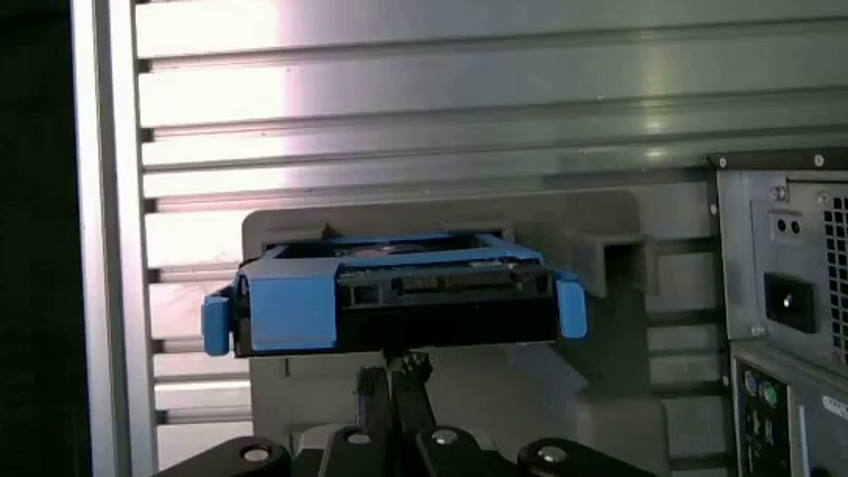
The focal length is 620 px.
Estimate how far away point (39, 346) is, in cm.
112.2
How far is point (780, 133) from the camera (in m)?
0.340
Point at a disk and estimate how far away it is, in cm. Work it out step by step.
Position in the image: (393, 292)
Opposite edges: (205, 298), (584, 290)
Apparent size = sqrt((584 - 205)**2 + (298 - 290)**2) = 379 px
Physical size ~ 11.4 cm
Depth = focal length * physical size / apparent size = 620 * 11.4 / 379 = 18.6 cm
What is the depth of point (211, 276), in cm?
34.6
